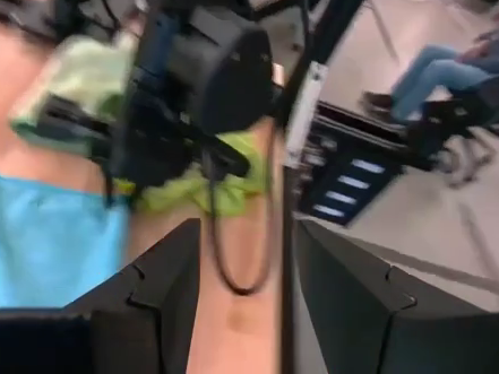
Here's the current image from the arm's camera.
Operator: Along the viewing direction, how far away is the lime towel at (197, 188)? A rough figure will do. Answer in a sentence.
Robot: The scene depth at the lime towel at (197, 188) is 432 millimeters.
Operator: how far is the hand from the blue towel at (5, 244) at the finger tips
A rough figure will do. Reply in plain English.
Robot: Straight-line range from the fingertips to the blue towel at (5, 244): 302 millimeters.
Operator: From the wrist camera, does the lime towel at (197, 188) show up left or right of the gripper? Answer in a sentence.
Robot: In the photo, the lime towel at (197, 188) is found to the left of the gripper.
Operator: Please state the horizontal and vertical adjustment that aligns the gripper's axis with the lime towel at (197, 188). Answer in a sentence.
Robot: Aligning the claw with the lime towel at (197, 188) in gripper coordinates takes 39 millimeters to the left and 107 millimeters down.
